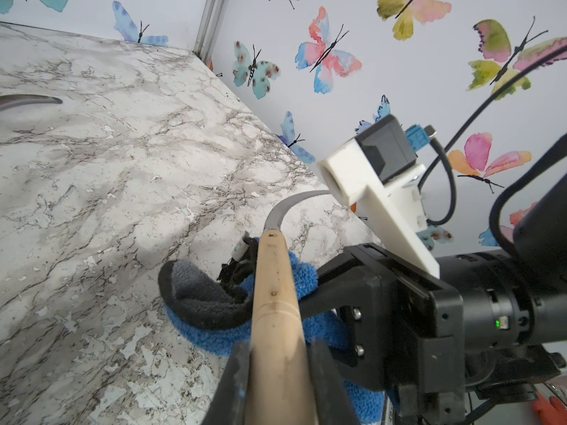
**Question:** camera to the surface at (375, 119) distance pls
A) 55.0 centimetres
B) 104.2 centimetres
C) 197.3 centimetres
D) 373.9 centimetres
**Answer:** A

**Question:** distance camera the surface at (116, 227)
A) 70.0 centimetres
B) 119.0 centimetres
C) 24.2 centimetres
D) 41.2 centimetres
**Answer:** C

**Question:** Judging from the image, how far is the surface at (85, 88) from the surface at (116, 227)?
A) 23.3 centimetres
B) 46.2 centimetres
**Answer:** A

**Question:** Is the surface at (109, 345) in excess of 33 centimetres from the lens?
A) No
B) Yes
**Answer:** A

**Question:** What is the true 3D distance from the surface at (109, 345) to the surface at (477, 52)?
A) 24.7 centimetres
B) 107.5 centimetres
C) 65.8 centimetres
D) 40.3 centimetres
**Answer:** C

